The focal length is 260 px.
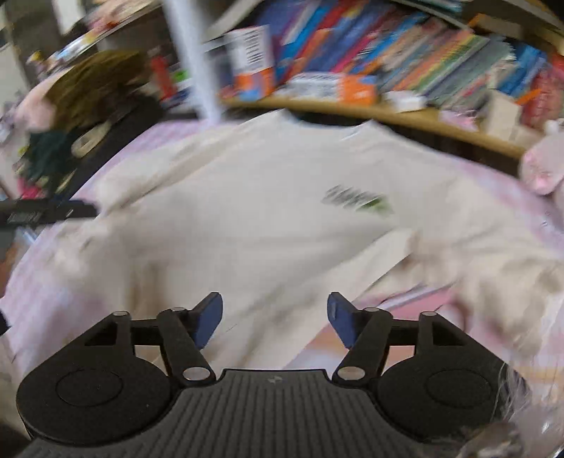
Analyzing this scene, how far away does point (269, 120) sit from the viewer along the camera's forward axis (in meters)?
0.426

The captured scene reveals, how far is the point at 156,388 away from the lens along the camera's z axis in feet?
0.159

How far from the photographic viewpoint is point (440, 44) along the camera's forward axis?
277mm

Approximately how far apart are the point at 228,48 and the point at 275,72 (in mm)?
134

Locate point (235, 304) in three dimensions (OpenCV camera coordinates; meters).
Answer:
(-0.033, 0.062, 0.231)

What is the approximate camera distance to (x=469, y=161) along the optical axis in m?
0.328

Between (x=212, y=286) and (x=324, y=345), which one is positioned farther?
(x=212, y=286)

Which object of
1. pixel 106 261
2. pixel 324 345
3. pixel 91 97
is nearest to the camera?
pixel 324 345

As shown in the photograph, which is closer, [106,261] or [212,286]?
[212,286]

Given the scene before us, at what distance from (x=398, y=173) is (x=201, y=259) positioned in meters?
0.264

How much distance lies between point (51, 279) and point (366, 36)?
63.5cm

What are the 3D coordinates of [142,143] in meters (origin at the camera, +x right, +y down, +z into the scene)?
(-0.293, -0.207, 0.517)

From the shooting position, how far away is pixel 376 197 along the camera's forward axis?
28.9 centimetres

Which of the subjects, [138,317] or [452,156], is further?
[452,156]

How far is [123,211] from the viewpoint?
355 mm

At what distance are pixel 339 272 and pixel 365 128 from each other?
0.834 feet

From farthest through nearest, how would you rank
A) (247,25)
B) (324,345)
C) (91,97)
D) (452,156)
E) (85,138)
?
(85,138) → (91,97) → (247,25) → (452,156) → (324,345)

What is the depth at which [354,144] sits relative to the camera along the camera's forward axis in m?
0.358

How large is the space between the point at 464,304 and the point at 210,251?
10.38 inches

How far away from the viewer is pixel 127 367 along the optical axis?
0.053 metres

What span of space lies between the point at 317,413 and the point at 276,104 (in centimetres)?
48.6

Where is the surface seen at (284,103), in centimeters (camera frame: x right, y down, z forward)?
(2.2, -23.9, 43.5)

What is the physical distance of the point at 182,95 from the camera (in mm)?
561
